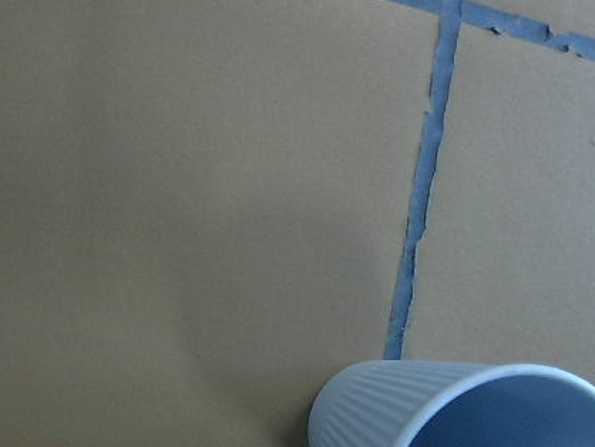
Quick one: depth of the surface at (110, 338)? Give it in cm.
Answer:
roughly 25 centimetres
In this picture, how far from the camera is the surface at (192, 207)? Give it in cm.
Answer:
roughly 26 centimetres
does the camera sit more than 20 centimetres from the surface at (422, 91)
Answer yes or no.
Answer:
yes
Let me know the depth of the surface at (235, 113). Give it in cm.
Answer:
roughly 26 centimetres
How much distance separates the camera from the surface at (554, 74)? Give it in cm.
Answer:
roughly 30 centimetres
